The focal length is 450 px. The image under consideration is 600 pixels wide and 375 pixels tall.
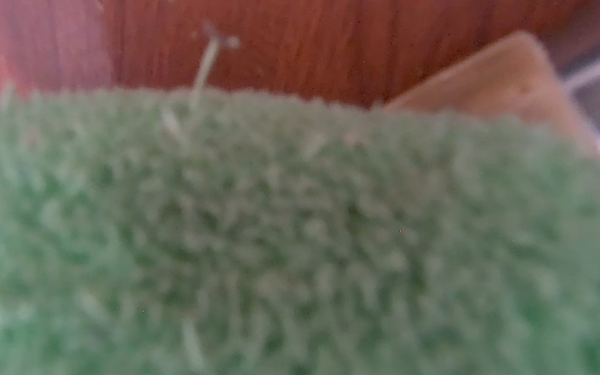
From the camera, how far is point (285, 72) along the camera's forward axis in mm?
73

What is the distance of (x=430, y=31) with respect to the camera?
6.7 cm

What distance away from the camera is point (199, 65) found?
74mm

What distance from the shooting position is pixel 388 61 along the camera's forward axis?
71mm

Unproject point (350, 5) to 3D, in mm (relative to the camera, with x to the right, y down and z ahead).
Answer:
(7, -25, 66)

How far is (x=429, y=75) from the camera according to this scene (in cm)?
7.2

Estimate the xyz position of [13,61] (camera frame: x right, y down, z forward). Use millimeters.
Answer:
(-54, -22, 77)

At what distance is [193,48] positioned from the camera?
0.07 meters

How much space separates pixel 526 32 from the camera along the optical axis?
0.217 feet

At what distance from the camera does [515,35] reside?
0.07 metres

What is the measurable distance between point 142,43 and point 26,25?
2.2cm

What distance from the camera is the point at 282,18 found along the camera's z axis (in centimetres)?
6.8

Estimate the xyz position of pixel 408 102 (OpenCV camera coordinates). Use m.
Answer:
(0.016, -0.012, 0.070)
